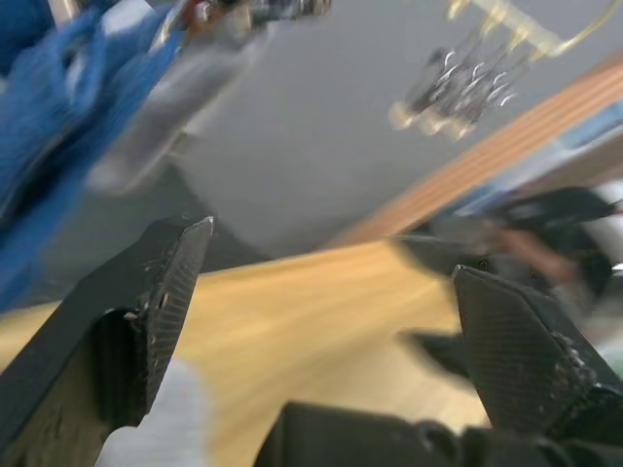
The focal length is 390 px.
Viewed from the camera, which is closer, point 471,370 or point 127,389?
point 127,389

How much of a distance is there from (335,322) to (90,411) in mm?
373

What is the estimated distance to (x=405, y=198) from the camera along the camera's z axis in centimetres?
62.6

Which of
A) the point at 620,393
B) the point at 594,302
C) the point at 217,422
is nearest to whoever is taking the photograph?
the point at 620,393

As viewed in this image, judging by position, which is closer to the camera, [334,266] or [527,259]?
[527,259]

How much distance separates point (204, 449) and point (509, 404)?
0.800 feet

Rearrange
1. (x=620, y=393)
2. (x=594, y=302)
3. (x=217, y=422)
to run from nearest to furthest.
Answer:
(x=620, y=393)
(x=594, y=302)
(x=217, y=422)

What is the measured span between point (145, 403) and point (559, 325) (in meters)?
0.075

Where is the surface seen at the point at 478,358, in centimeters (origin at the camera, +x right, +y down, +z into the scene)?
(3.9, 2.9, 8.9)

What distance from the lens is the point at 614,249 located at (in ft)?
0.517

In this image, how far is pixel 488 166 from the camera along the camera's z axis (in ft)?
2.020

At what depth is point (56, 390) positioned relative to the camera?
4.9 cm

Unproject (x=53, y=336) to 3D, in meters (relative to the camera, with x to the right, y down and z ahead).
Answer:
(-0.036, 0.014, 0.053)

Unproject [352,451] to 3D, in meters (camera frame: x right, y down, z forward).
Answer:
(0.004, 0.023, 0.039)

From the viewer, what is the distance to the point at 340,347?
0.398m

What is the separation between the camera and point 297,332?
14.89 inches

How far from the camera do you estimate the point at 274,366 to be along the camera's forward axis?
1.105 feet

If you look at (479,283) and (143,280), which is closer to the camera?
(143,280)

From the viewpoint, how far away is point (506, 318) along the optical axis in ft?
0.261

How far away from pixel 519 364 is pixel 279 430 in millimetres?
55

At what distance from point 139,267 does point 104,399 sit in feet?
0.071

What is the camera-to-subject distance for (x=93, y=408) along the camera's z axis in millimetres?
58
